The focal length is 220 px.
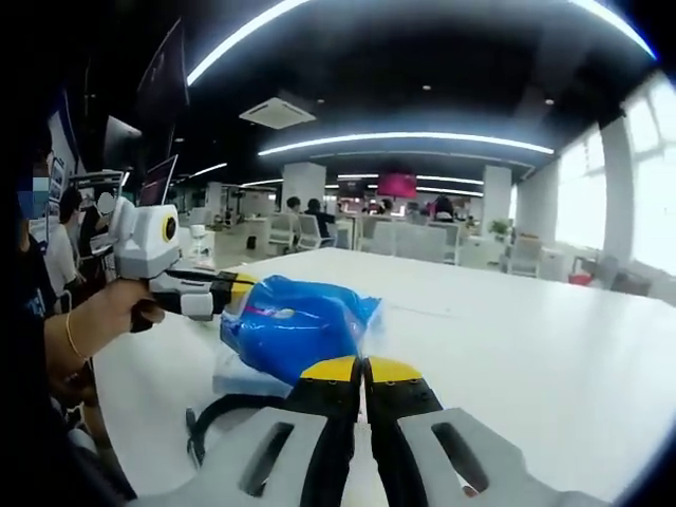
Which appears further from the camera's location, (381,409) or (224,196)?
(224,196)

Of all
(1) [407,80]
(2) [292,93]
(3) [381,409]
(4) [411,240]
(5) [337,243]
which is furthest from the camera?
(5) [337,243]

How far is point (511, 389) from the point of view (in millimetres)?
222

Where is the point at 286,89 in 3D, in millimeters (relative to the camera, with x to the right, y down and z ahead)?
(-1024, -2374, 2361)

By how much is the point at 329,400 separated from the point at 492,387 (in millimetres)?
287

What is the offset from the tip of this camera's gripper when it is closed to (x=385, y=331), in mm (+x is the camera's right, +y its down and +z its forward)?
(36, 80, 275)

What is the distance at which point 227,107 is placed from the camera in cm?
251.5

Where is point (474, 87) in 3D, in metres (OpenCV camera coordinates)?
(1.461, -2.183, 1.948)

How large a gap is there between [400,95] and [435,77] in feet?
2.193

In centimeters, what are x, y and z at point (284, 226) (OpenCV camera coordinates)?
(-124.5, -53.1, 355.6)

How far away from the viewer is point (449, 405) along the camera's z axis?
0.706 feet

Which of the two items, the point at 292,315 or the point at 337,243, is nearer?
the point at 292,315

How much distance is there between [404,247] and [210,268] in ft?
4.064

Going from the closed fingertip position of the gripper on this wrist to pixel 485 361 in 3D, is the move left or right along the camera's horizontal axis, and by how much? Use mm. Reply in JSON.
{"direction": "right", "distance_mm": 191}

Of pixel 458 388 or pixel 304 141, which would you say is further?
pixel 304 141

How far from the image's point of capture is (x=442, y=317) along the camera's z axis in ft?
1.518

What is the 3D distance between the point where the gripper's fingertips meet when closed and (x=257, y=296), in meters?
0.113

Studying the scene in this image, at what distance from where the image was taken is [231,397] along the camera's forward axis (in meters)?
0.185

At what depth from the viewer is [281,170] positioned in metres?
4.787

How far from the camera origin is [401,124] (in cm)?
340.0

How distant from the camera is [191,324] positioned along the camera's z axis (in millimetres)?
324

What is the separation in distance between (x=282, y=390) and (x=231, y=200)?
5548 mm

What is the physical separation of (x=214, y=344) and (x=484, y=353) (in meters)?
0.451

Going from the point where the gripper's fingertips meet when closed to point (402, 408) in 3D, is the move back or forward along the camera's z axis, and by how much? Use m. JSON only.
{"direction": "back", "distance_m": 0.064}

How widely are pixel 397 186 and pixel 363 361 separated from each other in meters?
3.503

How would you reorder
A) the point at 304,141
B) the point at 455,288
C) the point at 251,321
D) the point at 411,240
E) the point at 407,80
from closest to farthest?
1. the point at 251,321
2. the point at 455,288
3. the point at 411,240
4. the point at 407,80
5. the point at 304,141

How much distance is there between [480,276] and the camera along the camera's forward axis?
832 millimetres
